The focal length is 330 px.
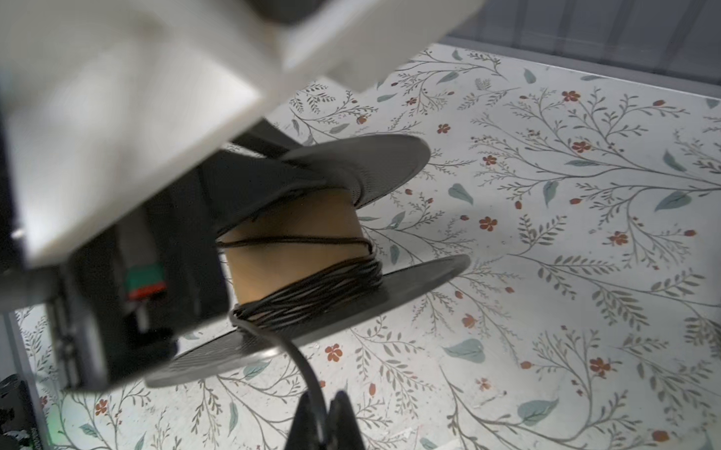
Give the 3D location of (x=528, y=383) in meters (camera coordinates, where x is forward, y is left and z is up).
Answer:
(0.284, -0.133, -0.119)

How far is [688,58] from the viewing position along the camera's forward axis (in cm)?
41.1

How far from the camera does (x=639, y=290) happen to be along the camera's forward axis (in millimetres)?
303

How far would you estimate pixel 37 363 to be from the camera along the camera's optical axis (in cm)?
39.0

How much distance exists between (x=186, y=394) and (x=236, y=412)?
0.063 meters

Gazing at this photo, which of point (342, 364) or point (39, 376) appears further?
point (39, 376)

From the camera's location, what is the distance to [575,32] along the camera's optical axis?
45.8 centimetres

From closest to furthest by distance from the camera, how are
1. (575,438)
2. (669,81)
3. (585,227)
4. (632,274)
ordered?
(575,438) → (632,274) → (585,227) → (669,81)

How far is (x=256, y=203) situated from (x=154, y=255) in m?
0.037

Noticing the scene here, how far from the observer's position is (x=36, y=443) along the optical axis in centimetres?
33.5

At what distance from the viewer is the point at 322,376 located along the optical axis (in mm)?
317

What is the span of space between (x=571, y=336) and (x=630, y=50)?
35.2cm

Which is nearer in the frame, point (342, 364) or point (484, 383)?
point (484, 383)

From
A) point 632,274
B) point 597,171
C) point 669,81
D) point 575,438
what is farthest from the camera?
point 669,81

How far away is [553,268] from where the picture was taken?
0.326 metres

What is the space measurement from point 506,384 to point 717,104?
13.73 inches

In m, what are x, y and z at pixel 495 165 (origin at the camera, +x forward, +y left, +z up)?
(0.396, -0.150, 0.063)

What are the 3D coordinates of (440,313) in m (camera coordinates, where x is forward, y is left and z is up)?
(0.325, -0.073, -0.078)

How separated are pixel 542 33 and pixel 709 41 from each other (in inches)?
6.45

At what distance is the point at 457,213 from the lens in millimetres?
375

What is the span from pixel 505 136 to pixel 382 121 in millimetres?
157

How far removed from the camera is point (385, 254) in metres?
0.368

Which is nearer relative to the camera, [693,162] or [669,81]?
[693,162]
